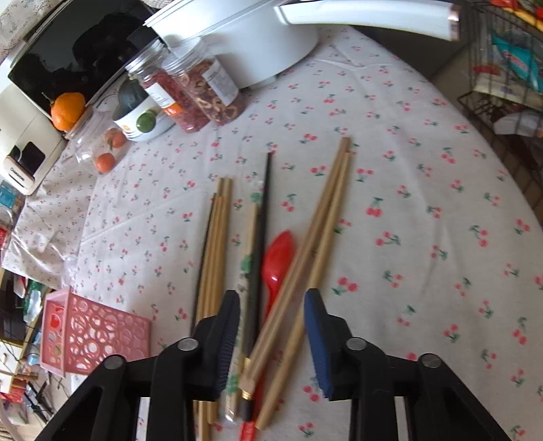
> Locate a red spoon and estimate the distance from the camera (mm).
<277, 261>, 197 mm
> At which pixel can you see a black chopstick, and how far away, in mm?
<263, 231>, 220 mm
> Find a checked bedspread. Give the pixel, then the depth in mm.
I can't tell, because I don't see any checked bedspread.
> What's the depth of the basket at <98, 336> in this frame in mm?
about 165 mm
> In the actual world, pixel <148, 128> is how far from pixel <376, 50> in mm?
about 345 mm
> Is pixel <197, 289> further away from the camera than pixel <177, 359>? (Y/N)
Y
